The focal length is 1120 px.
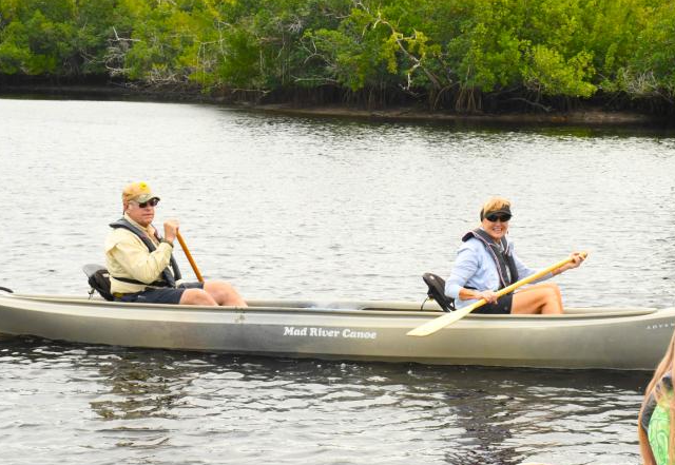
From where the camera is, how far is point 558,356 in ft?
38.0

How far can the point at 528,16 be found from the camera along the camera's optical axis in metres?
68.3

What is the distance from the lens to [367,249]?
20.9 m

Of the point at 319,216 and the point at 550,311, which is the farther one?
the point at 319,216

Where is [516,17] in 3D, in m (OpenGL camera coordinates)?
(10.77, 12.96, -67.50)

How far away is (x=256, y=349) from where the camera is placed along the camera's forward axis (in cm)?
1215

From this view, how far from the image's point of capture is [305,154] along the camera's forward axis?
42946 millimetres

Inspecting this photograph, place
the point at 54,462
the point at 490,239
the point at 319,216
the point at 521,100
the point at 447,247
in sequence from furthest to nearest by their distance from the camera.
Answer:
the point at 521,100
the point at 319,216
the point at 447,247
the point at 490,239
the point at 54,462

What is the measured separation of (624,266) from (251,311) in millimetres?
9295

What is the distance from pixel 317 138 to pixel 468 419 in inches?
1628

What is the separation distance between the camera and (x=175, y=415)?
10394 millimetres

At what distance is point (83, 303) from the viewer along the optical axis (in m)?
12.5

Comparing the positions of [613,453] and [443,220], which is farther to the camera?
[443,220]

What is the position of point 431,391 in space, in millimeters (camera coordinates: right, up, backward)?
(932, -1572, -11107)

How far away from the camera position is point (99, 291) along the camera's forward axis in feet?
40.9

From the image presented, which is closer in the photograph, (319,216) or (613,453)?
(613,453)

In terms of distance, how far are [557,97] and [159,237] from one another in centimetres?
5975

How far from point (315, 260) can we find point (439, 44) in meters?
53.4

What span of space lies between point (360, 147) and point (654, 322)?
35.5 metres

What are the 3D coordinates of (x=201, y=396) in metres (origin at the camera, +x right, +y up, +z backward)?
(-1.32, -1.60, -10.98)

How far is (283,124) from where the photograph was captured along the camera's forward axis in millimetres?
60769

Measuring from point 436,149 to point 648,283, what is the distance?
28008 millimetres

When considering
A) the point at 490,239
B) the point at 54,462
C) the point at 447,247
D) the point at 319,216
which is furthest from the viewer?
the point at 319,216
